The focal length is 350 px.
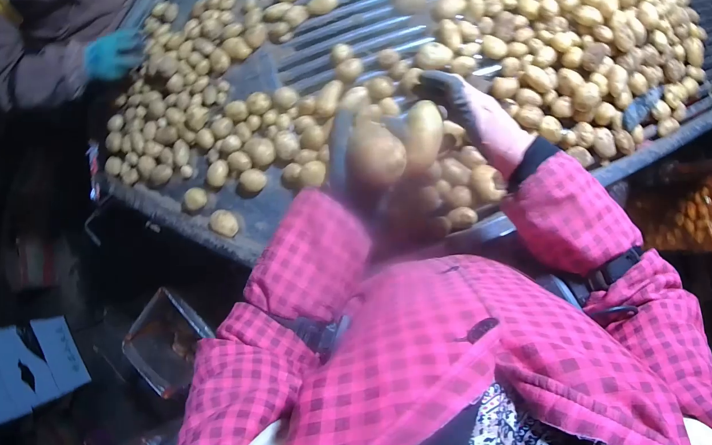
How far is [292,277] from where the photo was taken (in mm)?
344

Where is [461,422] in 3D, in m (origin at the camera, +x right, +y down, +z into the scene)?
(0.044, 0.092, 0.136)

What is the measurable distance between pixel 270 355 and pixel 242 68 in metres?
0.540

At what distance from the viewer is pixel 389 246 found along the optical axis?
0.544m

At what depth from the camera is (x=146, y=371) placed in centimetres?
83.1

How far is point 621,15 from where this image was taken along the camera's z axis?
42.1cm

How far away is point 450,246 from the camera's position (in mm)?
532

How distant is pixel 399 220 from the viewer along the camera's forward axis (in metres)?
0.533

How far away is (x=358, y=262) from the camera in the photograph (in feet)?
1.232

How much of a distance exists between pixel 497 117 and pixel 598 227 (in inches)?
6.01

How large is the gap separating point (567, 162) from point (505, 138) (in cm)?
7.0

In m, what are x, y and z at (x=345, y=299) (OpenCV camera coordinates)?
(-0.013, 0.083, 0.373)

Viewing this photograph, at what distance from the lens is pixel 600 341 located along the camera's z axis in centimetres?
17.9

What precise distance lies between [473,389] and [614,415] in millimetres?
72

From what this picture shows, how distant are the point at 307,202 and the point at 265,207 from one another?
0.255 m

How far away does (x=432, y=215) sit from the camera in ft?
1.760

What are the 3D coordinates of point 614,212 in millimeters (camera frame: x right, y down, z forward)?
(254, -3, 281)
